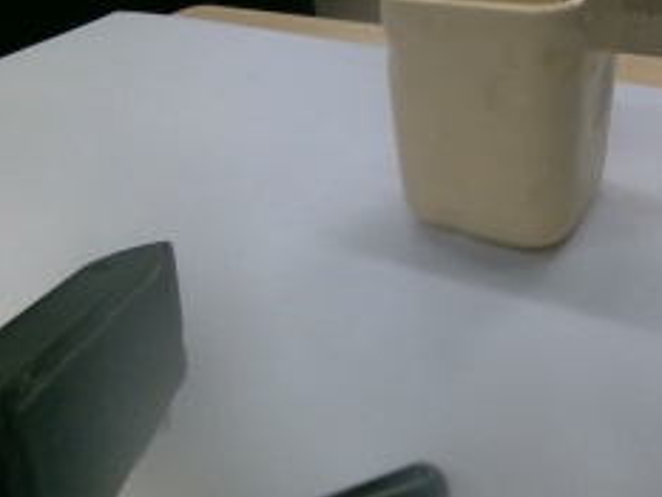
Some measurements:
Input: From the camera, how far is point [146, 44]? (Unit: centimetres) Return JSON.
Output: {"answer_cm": 57}
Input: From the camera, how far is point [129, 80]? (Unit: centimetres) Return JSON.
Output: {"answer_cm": 50}
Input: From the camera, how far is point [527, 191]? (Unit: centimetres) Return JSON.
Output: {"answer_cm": 24}
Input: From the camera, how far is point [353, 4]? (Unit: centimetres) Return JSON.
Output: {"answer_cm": 175}
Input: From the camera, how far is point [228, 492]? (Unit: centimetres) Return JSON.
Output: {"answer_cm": 20}
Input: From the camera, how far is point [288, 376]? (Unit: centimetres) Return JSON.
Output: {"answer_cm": 23}
